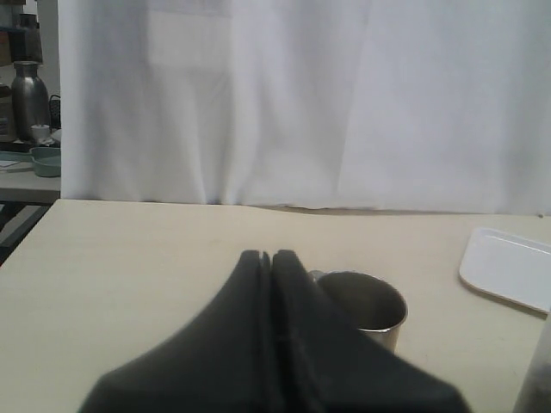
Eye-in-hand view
Where along the depth axis is the spot at pixel column 280, row 305, counting from the camera in centimeters? A rough figure will do. ~9 cm.
What's the z-distance of the spot at pixel column 215, row 128 from the camera in centimeters? A rough figure will do. ~68 cm.
Quick one: depth of the spot at pixel column 442, row 22 in centimeters? A rough figure will do. ~64 cm.
Assess if the spot at pixel column 294, row 342 is at a larger distance from the camera than the spot at pixel column 504, row 30. No.
the depth at the spot at pixel column 208, row 211 in centimeters? A rough figure will do. ~70 cm.
